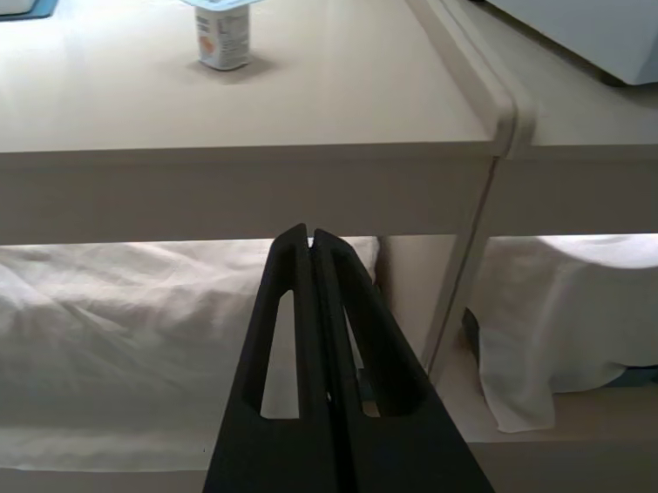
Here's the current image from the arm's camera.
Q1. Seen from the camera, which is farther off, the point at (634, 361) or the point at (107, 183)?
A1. the point at (634, 361)

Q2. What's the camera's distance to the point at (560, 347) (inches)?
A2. 32.5 inches

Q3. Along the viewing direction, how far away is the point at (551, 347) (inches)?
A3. 32.4 inches

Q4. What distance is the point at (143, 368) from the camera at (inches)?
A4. 29.6 inches

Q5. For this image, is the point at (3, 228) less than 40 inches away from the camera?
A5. yes

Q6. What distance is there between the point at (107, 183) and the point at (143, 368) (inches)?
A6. 14.9 inches

